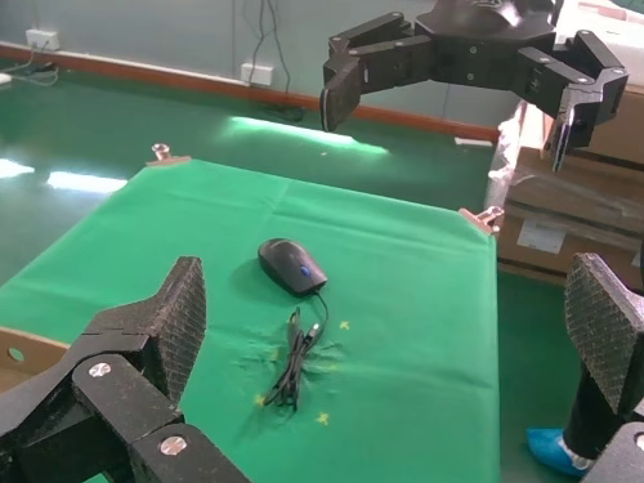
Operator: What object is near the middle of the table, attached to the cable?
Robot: Mouse
Operator: Determine whether pixel 311,25 is positioned farther from the camera than pixel 124,260.
Robot: yep
Operator: Depth of the mouse at 293,264 from the viewer (millimetres)?
Robot: Around 689 millimeters.
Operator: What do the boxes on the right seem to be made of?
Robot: Brown cardboard
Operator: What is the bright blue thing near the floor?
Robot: It is a shoe cover on someone's foot.
Operator: What's the depth of pixel 451,269 in this frame (millimetres)?
Robot: Roughly 703 millimeters.
